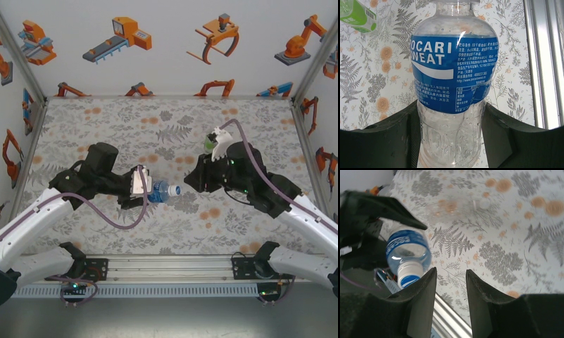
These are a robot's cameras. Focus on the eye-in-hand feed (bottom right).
the cap located at (406, 271) distance from viewpoint: 6.3 inches
straight-line distance the point at (349, 242) to the cap located at (406, 271): 4.7 inches
the point at (349, 242) depth from viewpoint: 8.2 inches
the point at (484, 254) camera distance: 15.4 inches
the point at (406, 239) observed depth: 7.4 inches
nearest pick (the point at (435, 228), the point at (353, 193)): The point at (353, 193)
deeper of the point at (355, 202) and the point at (512, 199): The point at (512, 199)
